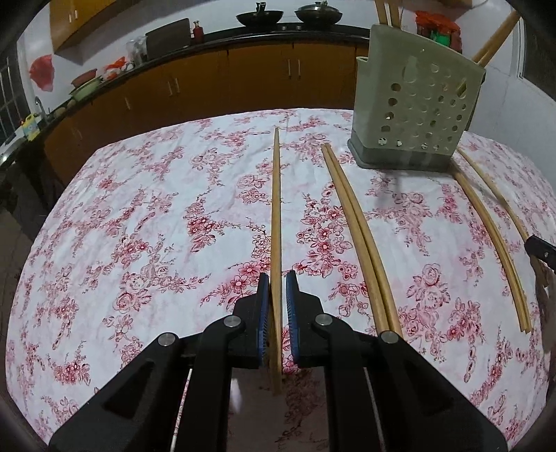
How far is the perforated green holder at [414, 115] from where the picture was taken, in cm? About 14.9 cm from the camera.
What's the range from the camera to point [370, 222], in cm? Its depth is about 15.6 cm.
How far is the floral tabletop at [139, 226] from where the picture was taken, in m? Approximately 0.168 m.
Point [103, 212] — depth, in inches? It's roughly 7.3 in from the lens.
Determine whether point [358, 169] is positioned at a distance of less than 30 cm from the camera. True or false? True.
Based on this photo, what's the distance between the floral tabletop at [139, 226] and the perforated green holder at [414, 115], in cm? It's about 27.4 cm.
